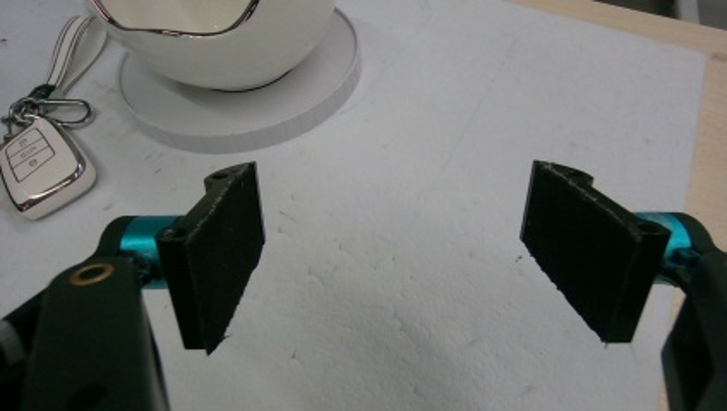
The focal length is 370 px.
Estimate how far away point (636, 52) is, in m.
0.272
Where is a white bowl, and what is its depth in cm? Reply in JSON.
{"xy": [225, 45], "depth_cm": 18.1}
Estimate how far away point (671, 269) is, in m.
0.079
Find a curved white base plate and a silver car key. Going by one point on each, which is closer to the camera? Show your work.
Curved white base plate: pixel (201, 120), depth ≈ 22.5 cm
Silver car key: pixel (47, 166), depth ≈ 20.3 cm
Compare the depths: 20.3 < 22.5
Answer: silver car key
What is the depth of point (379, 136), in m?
0.231
